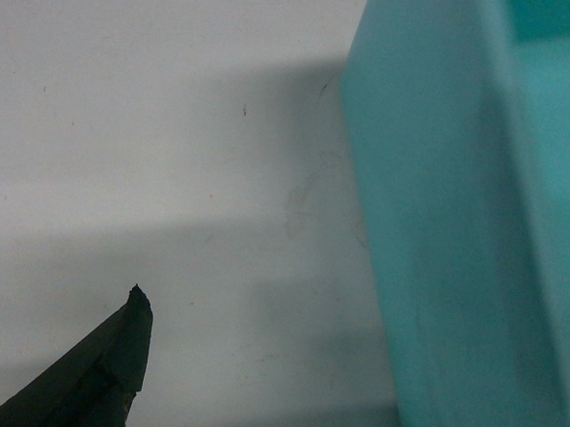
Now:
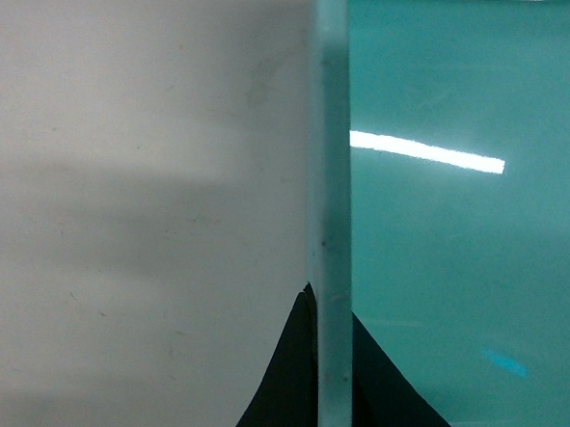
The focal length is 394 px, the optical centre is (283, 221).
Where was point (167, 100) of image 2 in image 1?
[215, 249]
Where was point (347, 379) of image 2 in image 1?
on the gripper
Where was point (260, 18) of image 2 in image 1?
[286, 149]
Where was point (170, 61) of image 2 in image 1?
[209, 210]
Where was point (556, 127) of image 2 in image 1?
out of view
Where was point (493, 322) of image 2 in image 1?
out of view
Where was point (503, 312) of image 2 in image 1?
out of view
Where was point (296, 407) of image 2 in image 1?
on the gripper
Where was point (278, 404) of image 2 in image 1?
on the gripper
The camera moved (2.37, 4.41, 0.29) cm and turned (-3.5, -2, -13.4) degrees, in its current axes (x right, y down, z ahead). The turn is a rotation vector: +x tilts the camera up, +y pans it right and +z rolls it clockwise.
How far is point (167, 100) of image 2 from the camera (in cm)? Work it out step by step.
In image 1: (215, 249)
Lens distortion: small
Corrected for the turn = (215, 249) rotated by (3.5, 2, 13.4) degrees = (227, 210)
Parallax in y = 210 − 100 = 110 px
Pixels from centre = 210 − 221 = -11 px
Depth = (focal length × move down − pixels from centre × move ahead) / parallax = (394 × 4.41 − (-11) × 0.29) / 110 = (1737.54 − (-3.19)) / 110 = 1740.73 / 110 = 15.8 cm
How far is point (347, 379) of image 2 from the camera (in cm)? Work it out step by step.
In image 1: it moves with the camera, so can't triangulate
Depth by eye ≈ 7.4 cm
